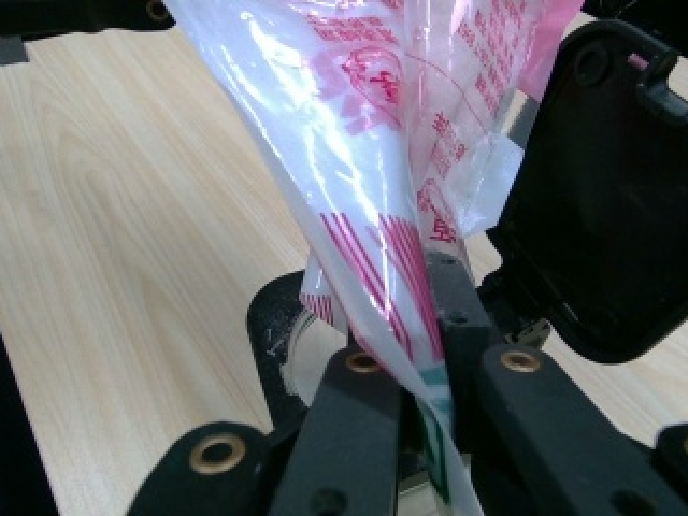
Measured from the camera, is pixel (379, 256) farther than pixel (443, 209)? Nope.
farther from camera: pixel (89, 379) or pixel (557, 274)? Pixel (89, 379).
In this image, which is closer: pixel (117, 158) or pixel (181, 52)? Pixel (117, 158).
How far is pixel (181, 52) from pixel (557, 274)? 15.7 in.
